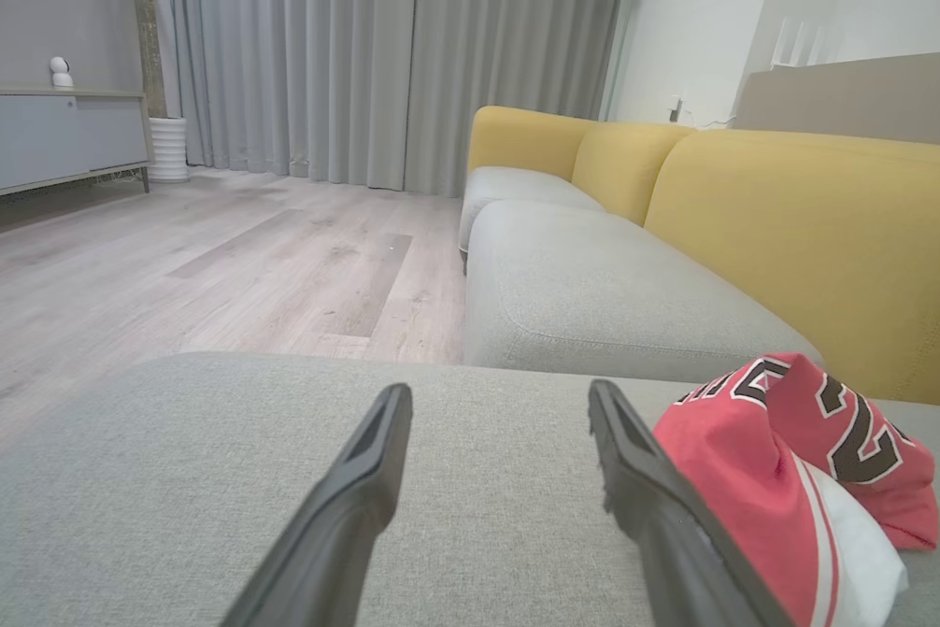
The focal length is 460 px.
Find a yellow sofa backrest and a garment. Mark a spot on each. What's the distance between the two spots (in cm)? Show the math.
Yellow sofa backrest: pixel (910, 246), depth ≈ 65.9 cm
Garment: pixel (810, 475), depth ≈ 23.8 cm
Offset across the image ≈ 50.8 cm
Depth offset = 65.9 - 23.8 = 42.1 cm
Distance = √(offset across the image² + depth offset²) = √(50.8² + 42.1²) = 66.0 cm
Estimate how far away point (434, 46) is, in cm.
317.2
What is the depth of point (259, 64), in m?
3.13
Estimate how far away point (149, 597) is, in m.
0.21
